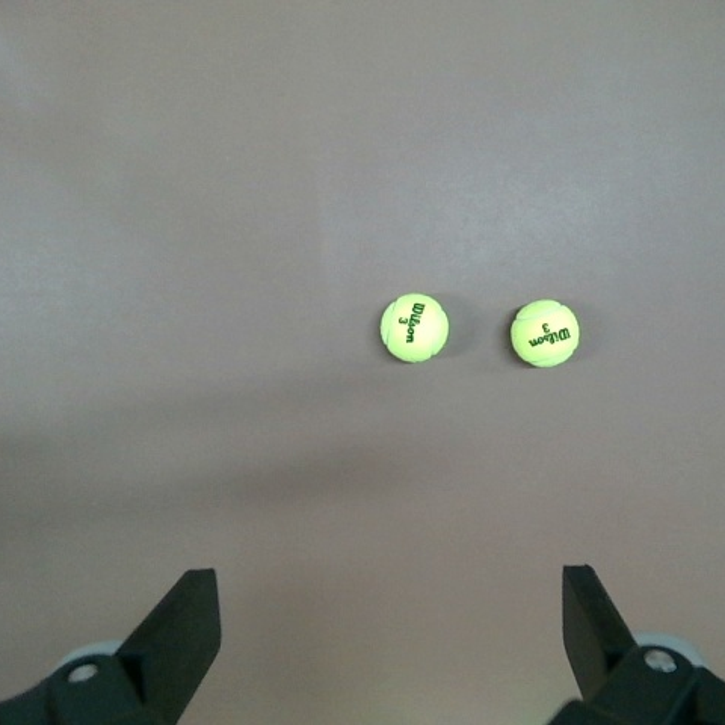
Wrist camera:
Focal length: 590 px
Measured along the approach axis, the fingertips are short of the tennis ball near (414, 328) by 0.412 m.
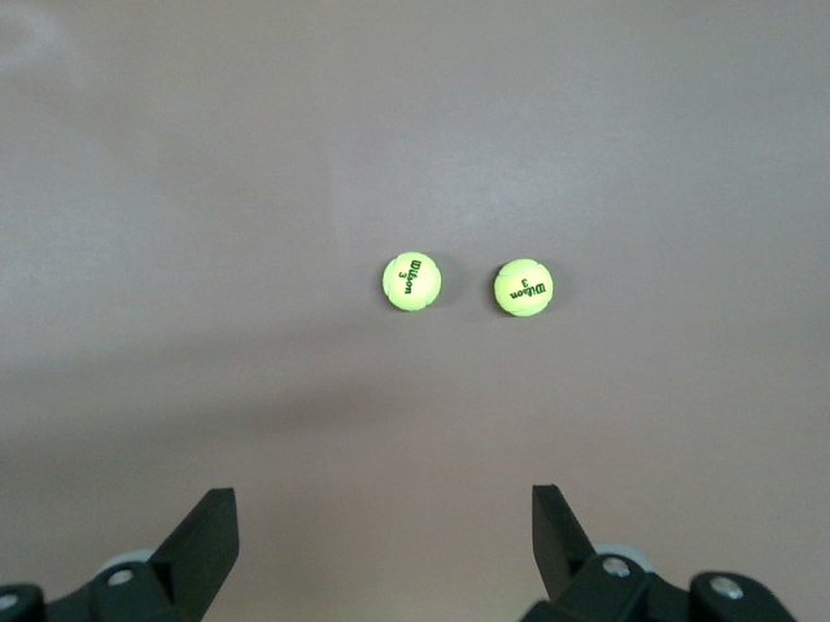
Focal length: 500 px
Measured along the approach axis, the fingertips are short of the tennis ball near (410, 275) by 0.413 m.
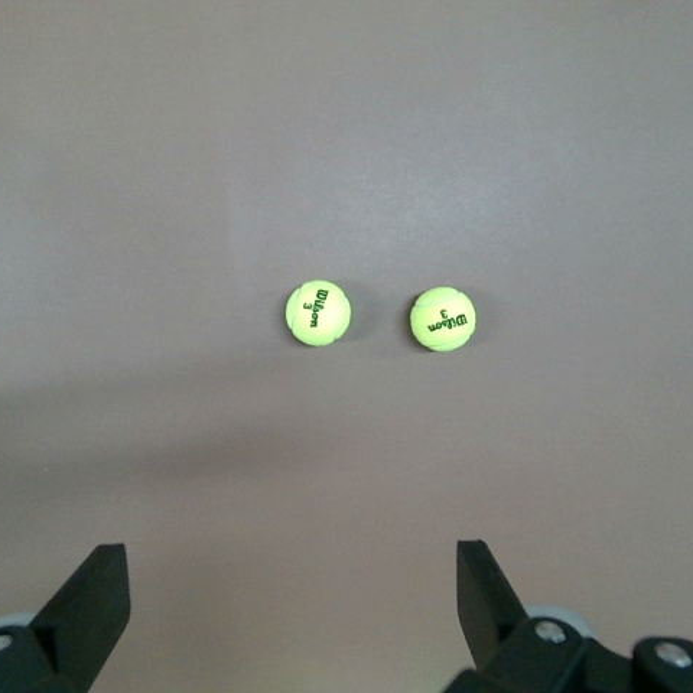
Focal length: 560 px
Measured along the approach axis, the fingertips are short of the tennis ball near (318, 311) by 0.412 m.
